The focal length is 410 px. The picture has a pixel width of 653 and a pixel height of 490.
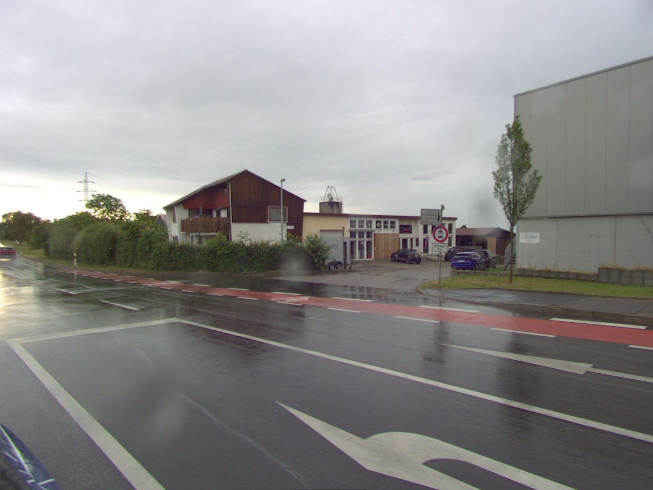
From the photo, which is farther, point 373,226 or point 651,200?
point 373,226

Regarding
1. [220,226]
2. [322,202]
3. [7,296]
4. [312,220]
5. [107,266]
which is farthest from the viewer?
[322,202]

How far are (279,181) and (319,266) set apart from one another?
6221 mm

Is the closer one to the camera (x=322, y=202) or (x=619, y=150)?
(x=619, y=150)

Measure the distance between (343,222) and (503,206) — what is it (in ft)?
88.2

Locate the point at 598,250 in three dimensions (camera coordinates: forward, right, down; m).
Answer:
(21.41, 14.53, 0.28)

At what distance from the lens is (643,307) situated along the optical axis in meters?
7.89

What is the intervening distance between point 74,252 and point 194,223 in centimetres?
1204

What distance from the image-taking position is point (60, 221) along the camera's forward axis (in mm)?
45674

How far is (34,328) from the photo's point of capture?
310 inches

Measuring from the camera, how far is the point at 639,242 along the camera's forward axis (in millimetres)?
19977

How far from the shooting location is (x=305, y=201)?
4010 centimetres

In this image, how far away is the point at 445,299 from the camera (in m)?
11.5

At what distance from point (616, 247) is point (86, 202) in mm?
86226

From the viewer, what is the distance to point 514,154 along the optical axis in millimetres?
15910

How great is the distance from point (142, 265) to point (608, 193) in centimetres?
2869

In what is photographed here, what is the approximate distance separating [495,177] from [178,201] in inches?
1467

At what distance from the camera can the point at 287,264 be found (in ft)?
90.4

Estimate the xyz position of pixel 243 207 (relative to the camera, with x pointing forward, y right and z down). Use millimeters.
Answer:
(37025, -7519, -3303)

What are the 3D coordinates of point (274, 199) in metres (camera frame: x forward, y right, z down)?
(38.53, -4.91, -4.21)

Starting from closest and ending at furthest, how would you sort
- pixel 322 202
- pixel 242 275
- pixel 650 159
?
1. pixel 650 159
2. pixel 242 275
3. pixel 322 202

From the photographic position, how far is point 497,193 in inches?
653

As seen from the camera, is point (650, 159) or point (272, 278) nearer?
point (650, 159)
